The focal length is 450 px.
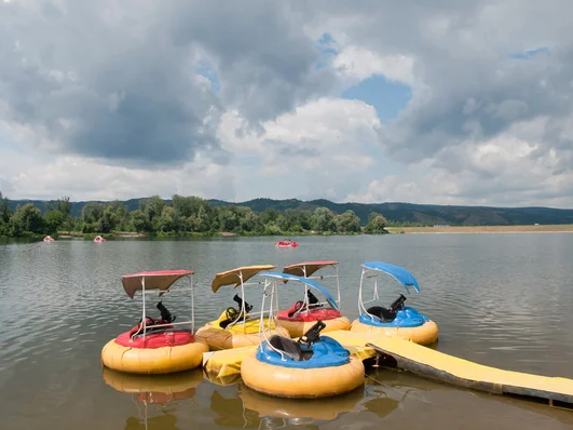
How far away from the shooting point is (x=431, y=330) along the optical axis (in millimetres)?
20274

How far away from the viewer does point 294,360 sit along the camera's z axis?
47.8ft

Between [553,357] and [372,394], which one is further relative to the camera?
[553,357]

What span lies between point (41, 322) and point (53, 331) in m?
2.42

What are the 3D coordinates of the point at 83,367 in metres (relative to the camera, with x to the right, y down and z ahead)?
(-7.79, 5.87, 17.14)

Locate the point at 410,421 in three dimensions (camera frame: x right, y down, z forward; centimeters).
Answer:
(347, 579, 1265)

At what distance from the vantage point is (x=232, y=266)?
2094 inches

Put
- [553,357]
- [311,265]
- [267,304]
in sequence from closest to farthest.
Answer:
[553,357], [311,265], [267,304]

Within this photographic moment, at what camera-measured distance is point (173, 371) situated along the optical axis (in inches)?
633

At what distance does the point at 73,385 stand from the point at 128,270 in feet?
111

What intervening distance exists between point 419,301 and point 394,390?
17.0 metres

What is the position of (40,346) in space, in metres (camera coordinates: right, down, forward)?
(-10.97, 5.85, 19.87)

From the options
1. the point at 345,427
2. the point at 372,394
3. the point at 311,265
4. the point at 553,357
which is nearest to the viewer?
the point at 345,427

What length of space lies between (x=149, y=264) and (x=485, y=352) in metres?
43.5

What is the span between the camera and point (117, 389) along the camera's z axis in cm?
1496

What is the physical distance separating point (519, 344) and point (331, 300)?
9119 mm

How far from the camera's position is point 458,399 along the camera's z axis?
1405cm

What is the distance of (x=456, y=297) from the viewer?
32.5 meters

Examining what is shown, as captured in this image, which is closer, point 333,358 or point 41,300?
point 333,358

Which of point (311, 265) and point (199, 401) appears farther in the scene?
point (311, 265)

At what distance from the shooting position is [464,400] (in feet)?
45.8

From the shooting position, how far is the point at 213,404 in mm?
13892

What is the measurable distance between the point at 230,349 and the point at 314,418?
220 inches
